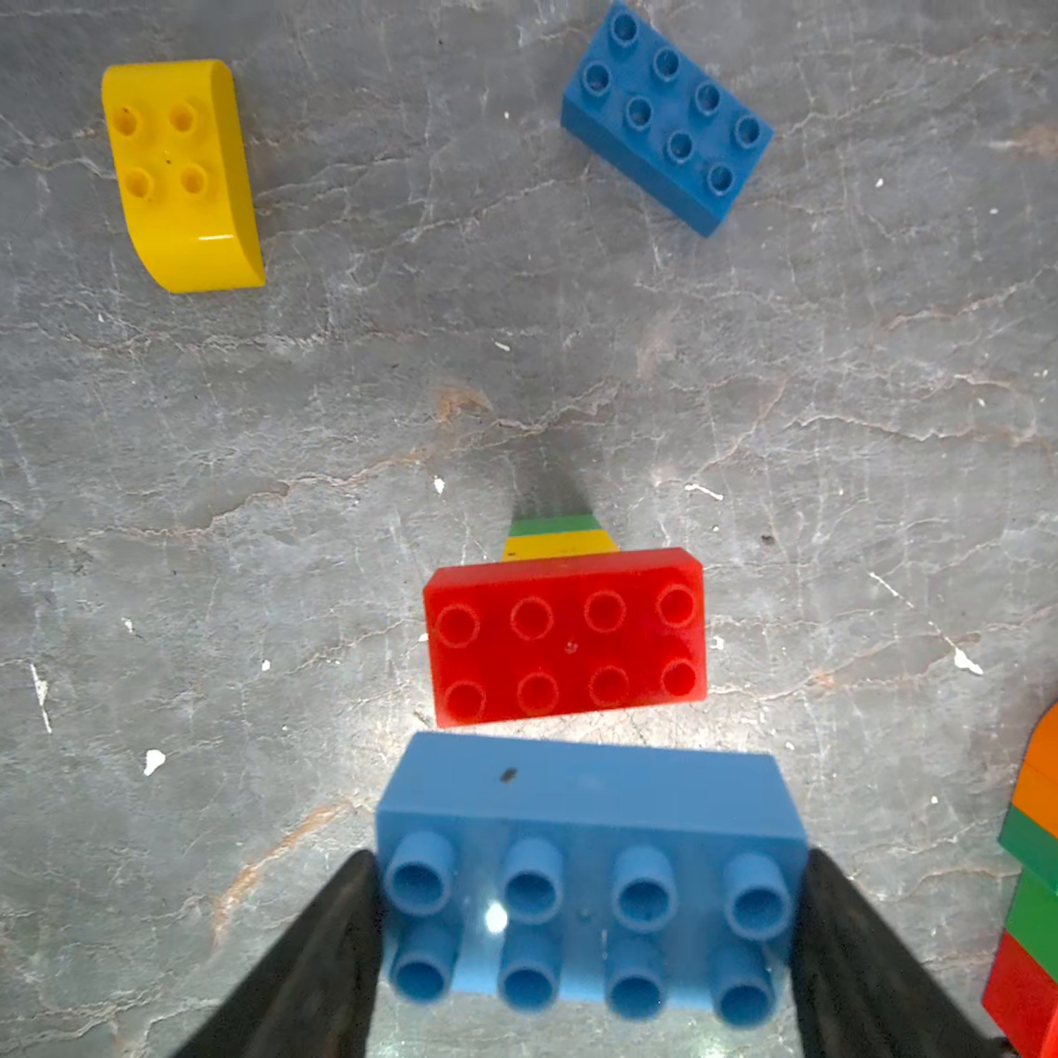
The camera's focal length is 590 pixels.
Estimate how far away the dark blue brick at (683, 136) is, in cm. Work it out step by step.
Physical span ≈ 6.3 cm
Endpoints: (582, 56), (745, 185)
Span in pixels = √((745 - 582)² + (185 - 56)²) = 208 px
Distance = focal length × physical span / span in pixels = 590 × 6.3 / 208 = 17.9 cm
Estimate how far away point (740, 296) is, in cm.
22.0
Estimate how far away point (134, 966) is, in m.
0.237
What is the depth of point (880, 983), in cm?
6.7
